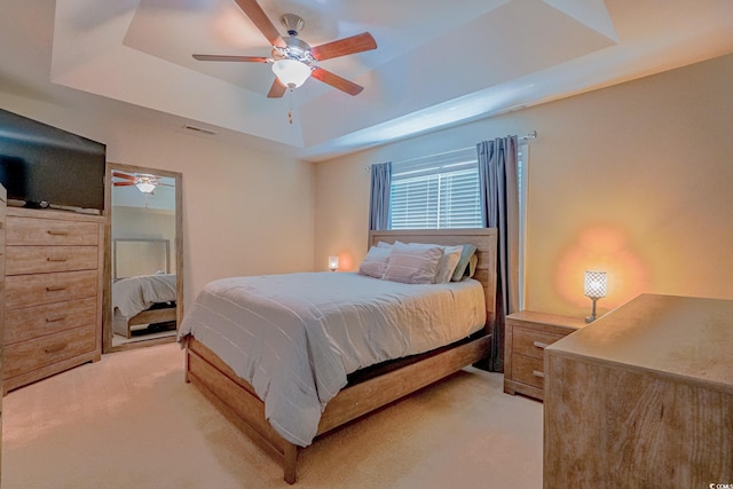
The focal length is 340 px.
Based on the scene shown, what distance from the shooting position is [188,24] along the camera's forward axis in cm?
260

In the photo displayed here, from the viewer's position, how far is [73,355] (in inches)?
119

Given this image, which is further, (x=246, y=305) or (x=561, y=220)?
(x=561, y=220)

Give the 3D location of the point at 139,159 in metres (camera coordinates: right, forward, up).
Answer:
(-2.46, 3.70, 0.92)

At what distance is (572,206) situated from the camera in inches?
115

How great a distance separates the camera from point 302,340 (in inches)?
69.4

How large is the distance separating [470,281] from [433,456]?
166cm

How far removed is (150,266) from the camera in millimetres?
3779

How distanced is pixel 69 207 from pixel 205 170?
1398 mm

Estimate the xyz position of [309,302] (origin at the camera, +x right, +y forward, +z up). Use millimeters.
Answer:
(-330, 1991, -340)

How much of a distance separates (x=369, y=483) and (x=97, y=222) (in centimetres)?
329

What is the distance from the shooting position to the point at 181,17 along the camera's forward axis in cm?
253

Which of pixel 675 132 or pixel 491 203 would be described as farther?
pixel 491 203

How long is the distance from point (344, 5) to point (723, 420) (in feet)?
9.05

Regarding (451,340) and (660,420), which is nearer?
(660,420)

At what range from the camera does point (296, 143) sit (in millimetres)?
4367

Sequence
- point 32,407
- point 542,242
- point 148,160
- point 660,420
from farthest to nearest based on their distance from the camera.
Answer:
point 148,160, point 542,242, point 32,407, point 660,420

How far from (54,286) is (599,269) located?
4.52 m

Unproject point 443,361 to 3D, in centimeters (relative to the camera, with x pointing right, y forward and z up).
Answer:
(60, 266, -91)

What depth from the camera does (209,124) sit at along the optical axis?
11.9 ft

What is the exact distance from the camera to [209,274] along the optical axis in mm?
4258

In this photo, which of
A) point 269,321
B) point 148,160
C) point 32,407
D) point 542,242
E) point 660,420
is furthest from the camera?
point 148,160

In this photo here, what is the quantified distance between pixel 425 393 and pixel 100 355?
306 cm
